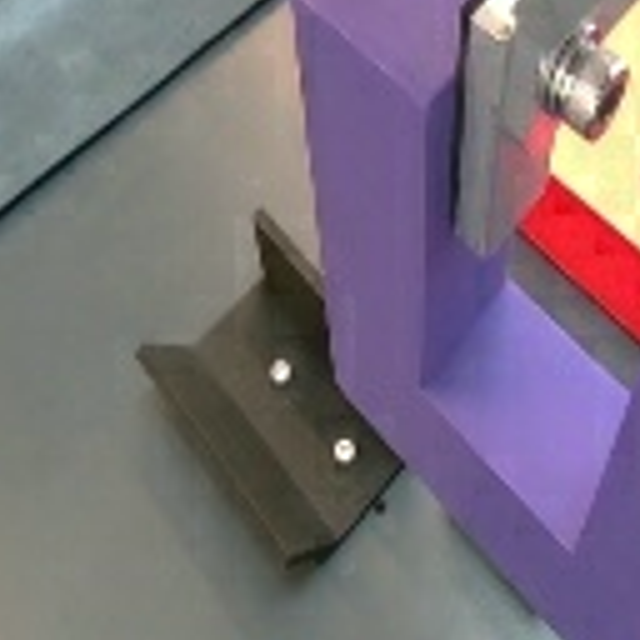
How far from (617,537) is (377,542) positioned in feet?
0.864

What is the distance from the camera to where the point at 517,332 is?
172 mm

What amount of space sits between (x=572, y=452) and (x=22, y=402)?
1.184ft

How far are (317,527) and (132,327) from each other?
0.494 ft

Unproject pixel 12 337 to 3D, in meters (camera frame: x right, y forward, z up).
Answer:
(-0.177, 0.467, -0.007)

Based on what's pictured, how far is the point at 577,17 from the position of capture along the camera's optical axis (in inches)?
4.15

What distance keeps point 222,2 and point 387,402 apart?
1.373 ft

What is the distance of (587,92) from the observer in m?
0.106

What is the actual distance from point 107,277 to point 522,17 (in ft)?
1.328

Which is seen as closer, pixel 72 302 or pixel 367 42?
pixel 367 42

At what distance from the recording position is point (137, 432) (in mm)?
431

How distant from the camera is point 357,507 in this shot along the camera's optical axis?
39.3cm

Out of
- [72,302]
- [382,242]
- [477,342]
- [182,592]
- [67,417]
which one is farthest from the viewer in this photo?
[72,302]

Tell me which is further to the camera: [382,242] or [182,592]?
[182,592]

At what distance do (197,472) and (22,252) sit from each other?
16.7 cm

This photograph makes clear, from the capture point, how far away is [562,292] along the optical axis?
0.440 meters

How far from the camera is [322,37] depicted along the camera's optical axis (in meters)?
0.126

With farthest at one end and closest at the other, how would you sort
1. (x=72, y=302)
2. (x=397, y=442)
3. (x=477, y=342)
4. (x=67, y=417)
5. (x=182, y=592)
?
(x=72, y=302)
(x=67, y=417)
(x=182, y=592)
(x=397, y=442)
(x=477, y=342)

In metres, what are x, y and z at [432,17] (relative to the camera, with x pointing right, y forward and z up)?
(0.018, 0.121, 0.036)

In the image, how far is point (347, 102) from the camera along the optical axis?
0.132 metres

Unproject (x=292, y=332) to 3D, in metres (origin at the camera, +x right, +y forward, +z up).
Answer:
(-0.015, 0.440, -0.005)

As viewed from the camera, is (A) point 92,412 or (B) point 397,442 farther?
(A) point 92,412

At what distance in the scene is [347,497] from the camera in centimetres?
39.6
